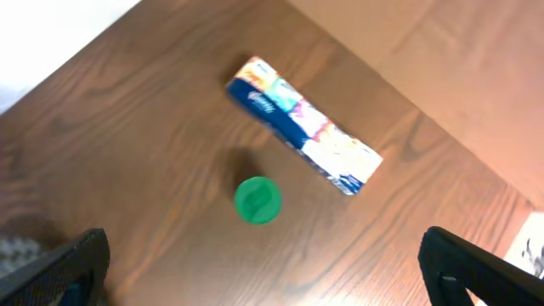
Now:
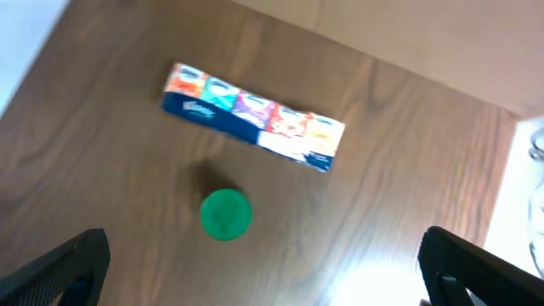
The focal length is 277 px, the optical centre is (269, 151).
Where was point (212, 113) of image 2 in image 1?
[271, 108]
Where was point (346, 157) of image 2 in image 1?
[371, 188]
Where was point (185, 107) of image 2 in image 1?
[249, 96]
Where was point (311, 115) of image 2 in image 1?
[355, 140]
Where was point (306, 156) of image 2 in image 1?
[341, 175]
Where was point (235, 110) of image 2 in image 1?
[292, 114]
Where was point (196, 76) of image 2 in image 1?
[267, 73]
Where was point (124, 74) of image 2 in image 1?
[201, 50]
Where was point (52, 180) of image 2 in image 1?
[106, 119]
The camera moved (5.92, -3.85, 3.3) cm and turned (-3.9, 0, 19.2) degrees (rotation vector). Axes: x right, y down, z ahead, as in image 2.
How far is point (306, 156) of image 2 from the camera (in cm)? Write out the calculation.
Match in image 1: (341, 175)
Lens distortion: small
Without the rotation = (341, 175) rotated by (3.9, 0, -19.2) degrees = (342, 131)
Shift in x = 342 - 306 = 36 px
Pixels from centre = 342 - 269 = 73 px
Depth = (focal length * move right - pixels from centre * move ahead) / shift = (277 * 5.92 - 73 * 3.3) / 36 = (1639.84 - 240.9) / 36 = 1398.94 / 36 = 38.9 cm
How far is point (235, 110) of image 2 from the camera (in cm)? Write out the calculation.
Match in image 1: (292, 114)
Lens distortion: small
Without the rotation = (292, 114) rotated by (3.9, 0, -19.2) degrees = (276, 89)
Shift in x = 276 - 235 = 41 px
Pixels from centre = 276 - 269 = 7 px
Depth = (focal length * move right - pixels from centre * move ahead) / shift = (277 * 5.92 - 7 * 3.3) / 41 = (1639.84 - 23.1) / 41 = 1616.74 / 41 = 39.4 cm
